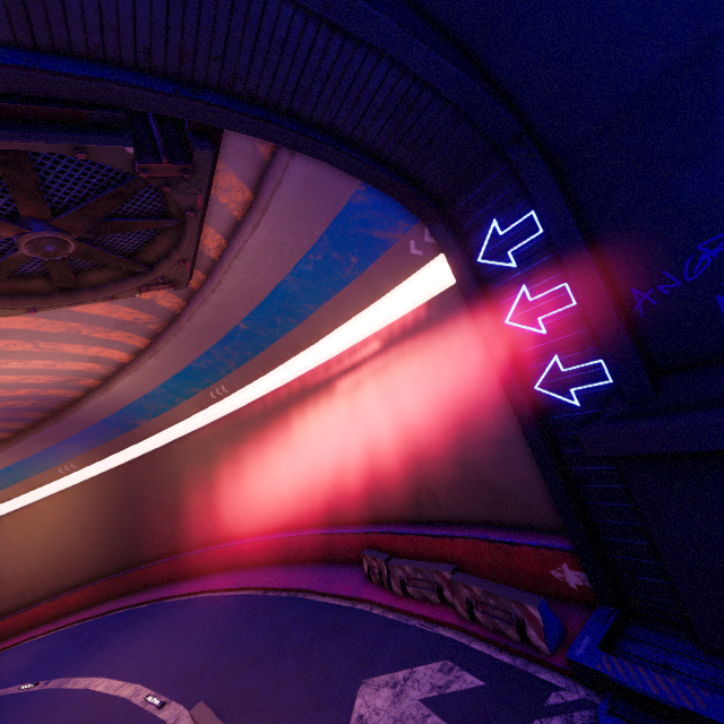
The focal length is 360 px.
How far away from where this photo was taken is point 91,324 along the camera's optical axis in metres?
12.7

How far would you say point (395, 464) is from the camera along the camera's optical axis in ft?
40.2

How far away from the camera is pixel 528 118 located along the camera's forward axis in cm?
579

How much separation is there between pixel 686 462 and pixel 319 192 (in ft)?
27.2

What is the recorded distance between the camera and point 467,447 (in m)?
9.91

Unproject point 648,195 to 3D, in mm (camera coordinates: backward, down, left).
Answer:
(-5156, -2377, -4085)

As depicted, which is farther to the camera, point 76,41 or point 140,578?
point 140,578

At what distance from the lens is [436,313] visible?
31.0 ft

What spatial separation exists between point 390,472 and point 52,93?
465 inches

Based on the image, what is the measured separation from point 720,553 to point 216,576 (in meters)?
20.7

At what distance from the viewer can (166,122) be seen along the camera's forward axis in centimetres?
602

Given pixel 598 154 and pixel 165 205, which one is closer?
pixel 598 154

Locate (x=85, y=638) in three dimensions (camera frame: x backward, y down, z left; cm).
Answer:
(-1838, 1404, 1404)

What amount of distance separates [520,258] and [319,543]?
13.7m

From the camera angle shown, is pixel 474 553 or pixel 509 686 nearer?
pixel 509 686

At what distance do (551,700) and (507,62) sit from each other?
10.5 meters

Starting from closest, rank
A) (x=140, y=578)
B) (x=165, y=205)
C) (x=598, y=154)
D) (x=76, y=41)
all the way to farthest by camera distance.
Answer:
1. (x=76, y=41)
2. (x=598, y=154)
3. (x=165, y=205)
4. (x=140, y=578)

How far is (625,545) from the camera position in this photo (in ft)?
22.2

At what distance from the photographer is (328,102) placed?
6059 mm

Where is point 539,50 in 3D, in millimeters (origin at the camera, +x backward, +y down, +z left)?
(-5191, -4469, -2539)

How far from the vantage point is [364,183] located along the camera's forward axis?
7.94 meters

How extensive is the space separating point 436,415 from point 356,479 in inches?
198

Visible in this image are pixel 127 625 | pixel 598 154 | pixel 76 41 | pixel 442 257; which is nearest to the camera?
pixel 76 41
